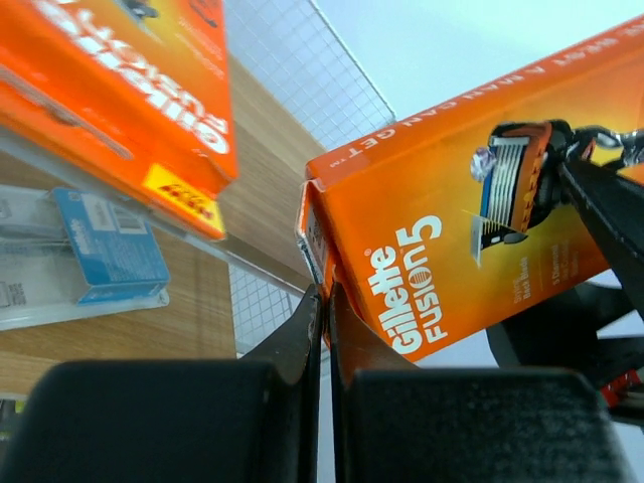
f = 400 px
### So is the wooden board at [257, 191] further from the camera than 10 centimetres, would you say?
yes

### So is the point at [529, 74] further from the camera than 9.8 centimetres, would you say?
yes

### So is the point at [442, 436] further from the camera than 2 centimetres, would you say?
yes

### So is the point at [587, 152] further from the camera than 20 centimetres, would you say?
no

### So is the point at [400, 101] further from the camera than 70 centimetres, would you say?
no

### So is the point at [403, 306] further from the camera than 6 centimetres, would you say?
yes

